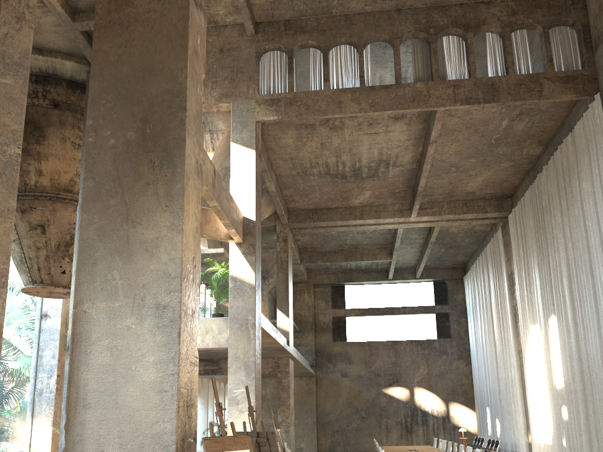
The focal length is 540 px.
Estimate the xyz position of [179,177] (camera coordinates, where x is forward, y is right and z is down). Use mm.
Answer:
(5619, -1236, -479)

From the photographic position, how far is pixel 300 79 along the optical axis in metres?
20.5

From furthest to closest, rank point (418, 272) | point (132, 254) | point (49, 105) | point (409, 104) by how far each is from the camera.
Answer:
point (418, 272) → point (409, 104) → point (49, 105) → point (132, 254)

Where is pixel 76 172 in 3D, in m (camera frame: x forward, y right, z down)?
(8.07, -3.26, -0.77)

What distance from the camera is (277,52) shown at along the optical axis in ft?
48.0

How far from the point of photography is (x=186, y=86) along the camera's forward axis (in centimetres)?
597

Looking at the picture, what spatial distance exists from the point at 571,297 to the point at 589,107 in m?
4.65

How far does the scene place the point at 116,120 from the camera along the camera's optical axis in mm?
5926

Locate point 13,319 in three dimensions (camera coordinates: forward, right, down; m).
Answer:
(46.44, -24.90, 8.11)

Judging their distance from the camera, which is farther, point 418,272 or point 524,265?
point 418,272

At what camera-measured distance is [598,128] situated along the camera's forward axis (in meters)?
12.6

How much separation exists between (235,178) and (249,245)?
5.64 ft

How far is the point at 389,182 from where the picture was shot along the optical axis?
18.5 m

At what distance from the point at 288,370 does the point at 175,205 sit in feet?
46.5

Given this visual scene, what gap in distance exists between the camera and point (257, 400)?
38.0ft

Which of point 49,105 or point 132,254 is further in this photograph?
point 49,105

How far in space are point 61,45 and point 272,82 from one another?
748cm

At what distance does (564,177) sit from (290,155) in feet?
24.8

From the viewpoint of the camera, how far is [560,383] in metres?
14.5

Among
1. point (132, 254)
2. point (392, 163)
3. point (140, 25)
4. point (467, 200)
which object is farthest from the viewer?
point (467, 200)

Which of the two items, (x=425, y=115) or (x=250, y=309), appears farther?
(x=425, y=115)

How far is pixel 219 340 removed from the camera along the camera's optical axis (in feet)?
40.4

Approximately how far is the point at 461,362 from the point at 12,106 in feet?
84.2
